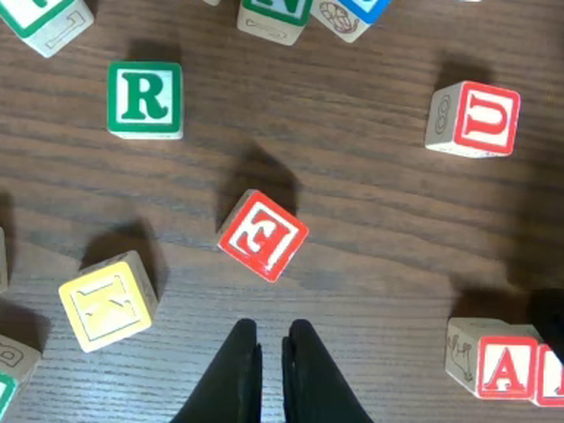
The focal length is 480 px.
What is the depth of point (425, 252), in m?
0.24
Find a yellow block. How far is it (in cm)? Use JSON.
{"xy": [107, 297], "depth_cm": 19.5}
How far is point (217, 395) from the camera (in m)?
0.07
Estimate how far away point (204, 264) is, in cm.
23.0
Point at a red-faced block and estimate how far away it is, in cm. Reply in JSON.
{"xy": [262, 234], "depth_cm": 20.4}
